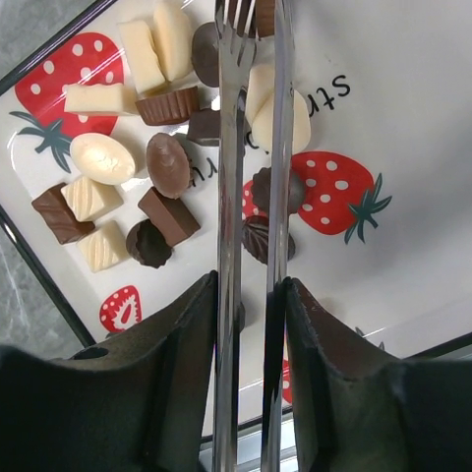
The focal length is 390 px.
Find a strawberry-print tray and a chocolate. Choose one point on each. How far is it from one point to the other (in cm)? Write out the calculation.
Strawberry-print tray: pixel (436, 97), depth ≈ 20.2 cm
Chocolate: pixel (50, 204), depth ≈ 23.8 cm
Offset in the image plane ≈ 23.0 cm
Depth offset = 23.8 - 20.2 = 3.6 cm
Straight-line distance = √(offset in the image plane² + depth offset²) = √(23.0² + 3.6²) = 23.3 cm
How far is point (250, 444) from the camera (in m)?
0.283
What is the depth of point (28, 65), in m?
0.221
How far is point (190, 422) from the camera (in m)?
0.102
